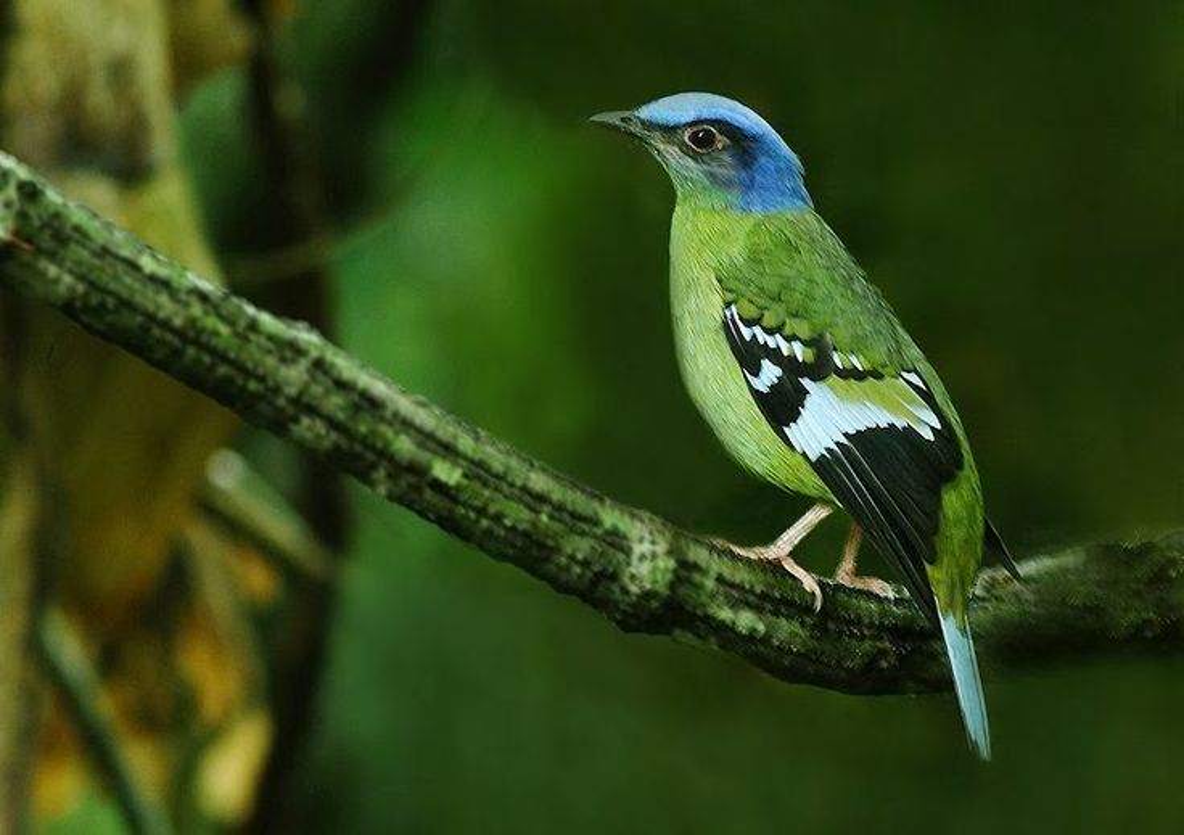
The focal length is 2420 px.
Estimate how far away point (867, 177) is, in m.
0.843
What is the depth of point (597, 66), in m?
0.927
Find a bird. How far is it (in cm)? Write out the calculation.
Pixel: (813, 372)
Opposite edges: (668, 97), (986, 758)
Apparent size = √((986 − 668)² + (758 − 97)²) = 734 px
Physical size ≈ 22.0 cm
Distance from the camera = focal length × physical size / apparent size = 2420 × 22.0 / 734 = 72.5 cm
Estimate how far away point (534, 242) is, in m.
0.954
